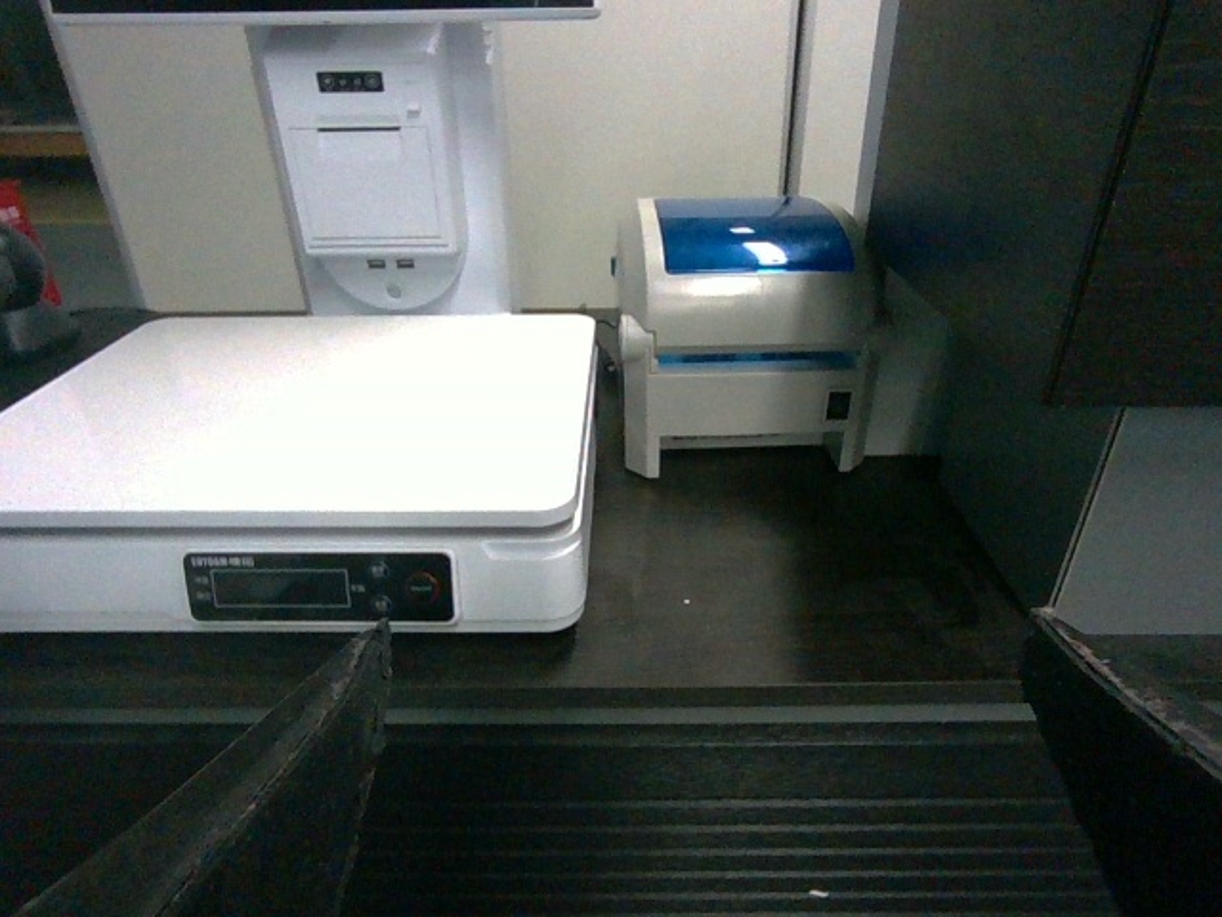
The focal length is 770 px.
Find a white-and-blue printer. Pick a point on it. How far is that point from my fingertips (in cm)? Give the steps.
Where the fingertips would meet: pixel (693, 651), depth ≈ 10.1 cm
White-and-blue printer: pixel (745, 325), depth ≈ 49.3 cm
Forward = object depth − fingertip depth = 49.3 − 10.1 = 39.2 cm
Right of the fingertips ≈ 6.8 cm
Down from the fingertips ≈ -11.9 cm
Straight-line distance = √(forward² + right² + down²) = √(39.2² + 6.8² + (-11.9)²) = 41.5 cm
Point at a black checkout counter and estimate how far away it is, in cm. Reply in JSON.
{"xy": [766, 575], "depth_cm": 45.2}
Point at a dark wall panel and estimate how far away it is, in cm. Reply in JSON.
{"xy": [1032, 232], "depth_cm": 29.6}
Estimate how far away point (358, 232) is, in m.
0.604
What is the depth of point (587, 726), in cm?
38.5
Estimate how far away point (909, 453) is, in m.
0.565
